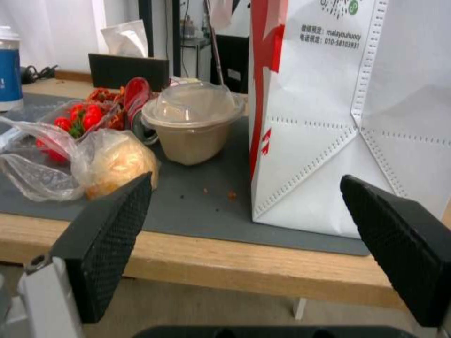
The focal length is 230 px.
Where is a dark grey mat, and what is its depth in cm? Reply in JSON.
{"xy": [202, 211], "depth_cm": 28.8}
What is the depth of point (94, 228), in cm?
8.0
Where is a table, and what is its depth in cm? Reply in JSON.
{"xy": [263, 272], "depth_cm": 22.7}
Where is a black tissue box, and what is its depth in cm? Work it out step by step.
Pixel: (129, 70)
Endpoints: (90, 70), (168, 76)
Span in pixels = √((168 - 90)² + (76 - 70)²) = 78 px
True span ≈ 24.0 cm
Depth = focal length · true span / span in pixels = 230 · 24.0 / 78 = 70.8 cm
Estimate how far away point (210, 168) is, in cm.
37.5
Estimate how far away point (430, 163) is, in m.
0.22
